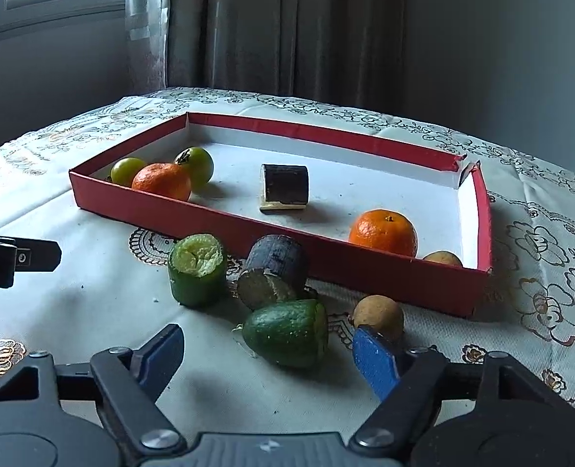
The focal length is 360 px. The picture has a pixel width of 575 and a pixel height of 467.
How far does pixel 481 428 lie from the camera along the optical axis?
0.053 m

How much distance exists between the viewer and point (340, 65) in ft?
3.602

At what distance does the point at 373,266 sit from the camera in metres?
0.195

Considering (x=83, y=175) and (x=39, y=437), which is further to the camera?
(x=83, y=175)

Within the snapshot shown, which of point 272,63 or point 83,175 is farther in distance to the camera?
point 272,63

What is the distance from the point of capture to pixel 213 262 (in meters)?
0.185

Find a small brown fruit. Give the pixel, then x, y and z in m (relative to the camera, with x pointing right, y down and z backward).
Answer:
[443, 259], at (0.089, 0.014, -0.196)

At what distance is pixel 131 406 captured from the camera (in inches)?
2.51

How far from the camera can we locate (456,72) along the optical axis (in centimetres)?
103.2

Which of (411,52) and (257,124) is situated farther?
(411,52)

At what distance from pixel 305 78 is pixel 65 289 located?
3.012ft

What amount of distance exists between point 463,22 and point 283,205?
3.628 feet

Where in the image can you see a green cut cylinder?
[197,270]

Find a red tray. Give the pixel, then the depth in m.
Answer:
(399, 278), 0.194 m

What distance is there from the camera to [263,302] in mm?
185

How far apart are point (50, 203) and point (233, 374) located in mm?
245

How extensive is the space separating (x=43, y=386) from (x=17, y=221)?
263 millimetres

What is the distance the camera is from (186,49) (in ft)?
2.411

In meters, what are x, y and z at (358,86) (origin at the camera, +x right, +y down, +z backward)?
(0.243, -0.496, -1.158)

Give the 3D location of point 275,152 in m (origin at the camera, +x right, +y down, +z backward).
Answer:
(-0.012, -0.085, -0.381)
